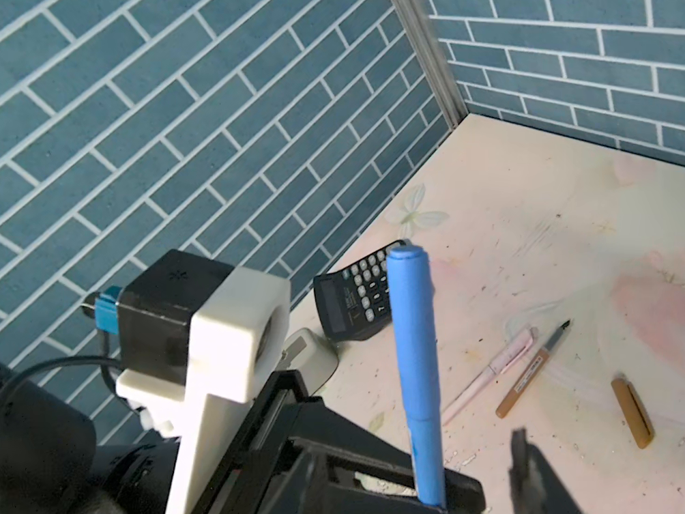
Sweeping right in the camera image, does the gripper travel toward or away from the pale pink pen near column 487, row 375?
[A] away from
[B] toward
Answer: [B] toward
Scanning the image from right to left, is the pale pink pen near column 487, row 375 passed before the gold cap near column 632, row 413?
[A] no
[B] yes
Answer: [A] no
